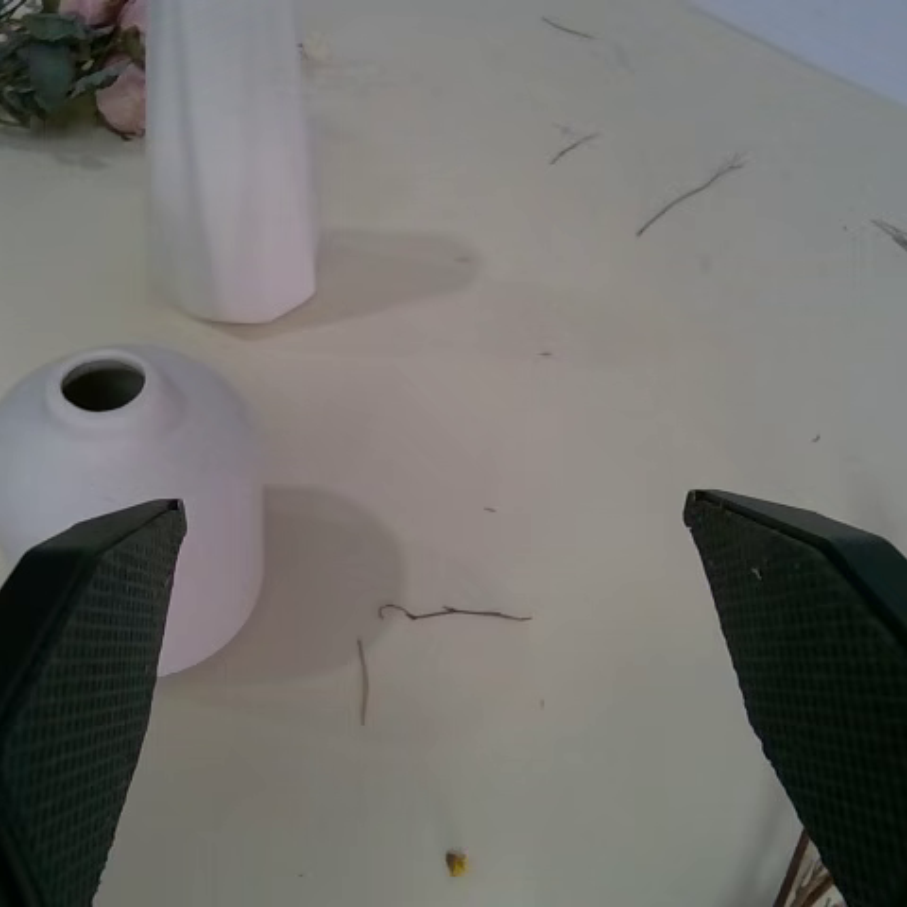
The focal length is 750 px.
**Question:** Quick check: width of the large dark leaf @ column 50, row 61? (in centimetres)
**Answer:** 2.3 centimeters

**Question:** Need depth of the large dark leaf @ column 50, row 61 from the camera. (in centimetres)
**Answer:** 36.5 centimeters

